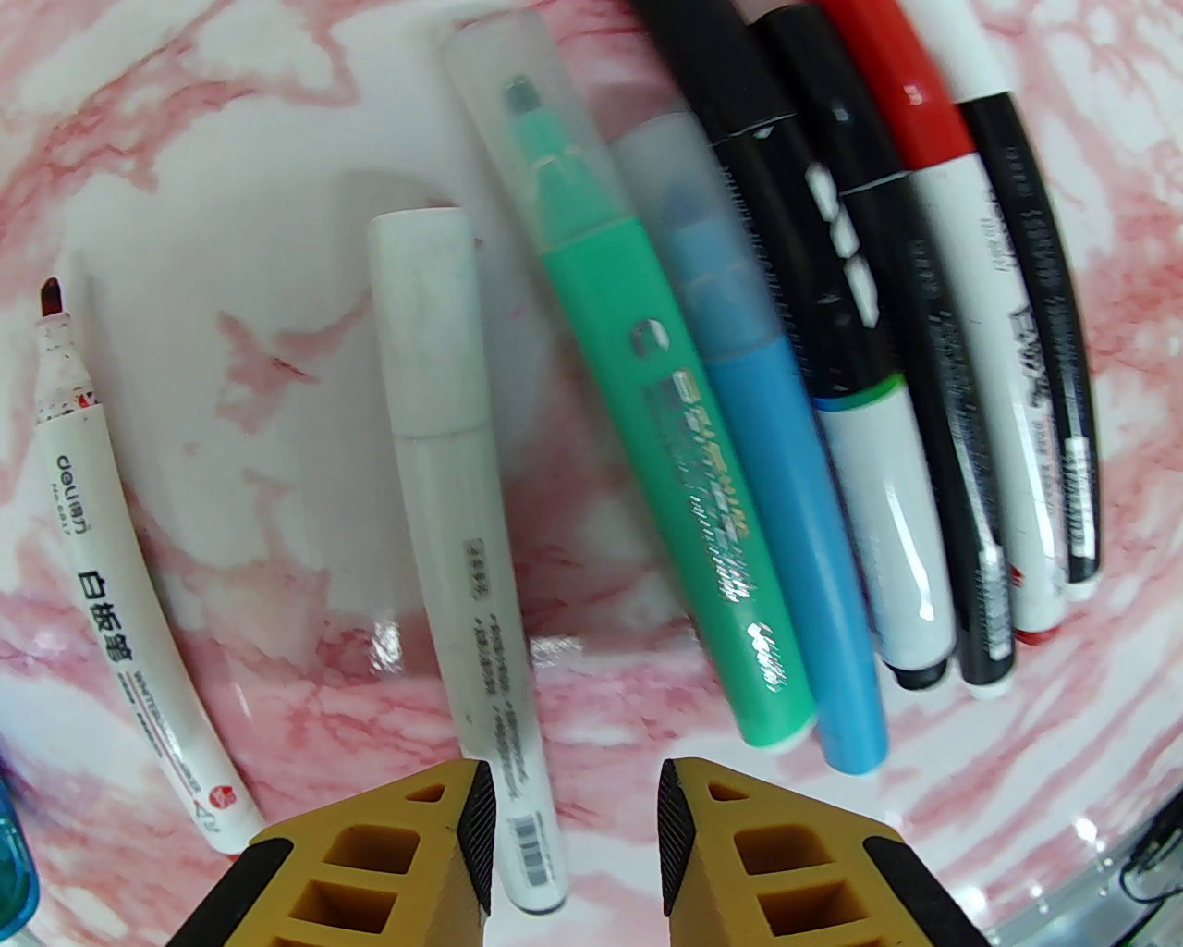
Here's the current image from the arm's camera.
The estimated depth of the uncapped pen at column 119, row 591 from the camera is 9 centimetres.
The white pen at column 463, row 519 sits 9 centimetres from the camera.
